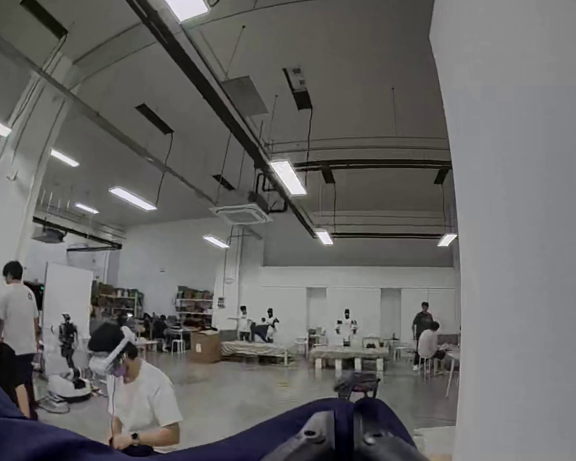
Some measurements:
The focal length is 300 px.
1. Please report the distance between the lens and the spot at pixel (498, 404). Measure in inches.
23.3 inches.
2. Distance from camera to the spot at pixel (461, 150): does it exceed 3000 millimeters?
No.
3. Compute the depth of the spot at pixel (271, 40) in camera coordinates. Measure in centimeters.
422.3 centimeters.
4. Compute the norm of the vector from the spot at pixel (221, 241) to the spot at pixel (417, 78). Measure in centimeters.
709.2 centimeters.
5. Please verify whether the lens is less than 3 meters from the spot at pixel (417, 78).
No.
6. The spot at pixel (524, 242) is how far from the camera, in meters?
0.585 meters.
